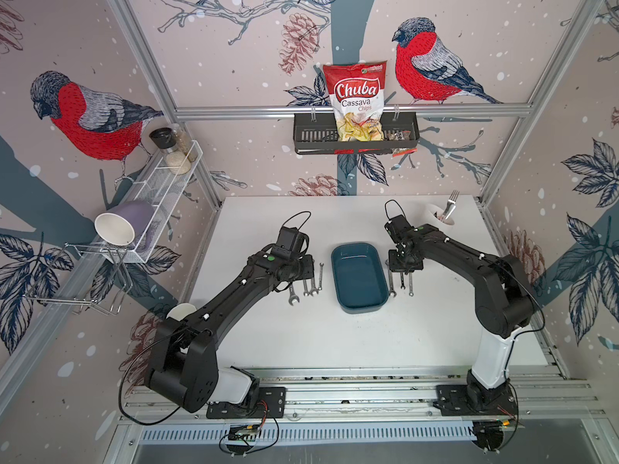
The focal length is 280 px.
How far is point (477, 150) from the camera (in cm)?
111.7
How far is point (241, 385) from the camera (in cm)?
61.9
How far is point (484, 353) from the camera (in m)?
0.603
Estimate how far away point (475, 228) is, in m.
1.143
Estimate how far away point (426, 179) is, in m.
1.222
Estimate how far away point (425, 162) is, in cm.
116.8
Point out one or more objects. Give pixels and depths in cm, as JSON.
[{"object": "teal plastic storage box", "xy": [358, 271], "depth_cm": 100.3}, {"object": "black lid spice jar", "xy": [178, 163], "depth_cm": 84.5}, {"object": "purple mug white inside", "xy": [136, 221], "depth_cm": 61.7}, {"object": "small circuit board", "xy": [249, 432], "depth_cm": 70.8}, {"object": "silver fork", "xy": [452, 202], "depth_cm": 105.2}]
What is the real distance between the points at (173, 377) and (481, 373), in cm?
62.2
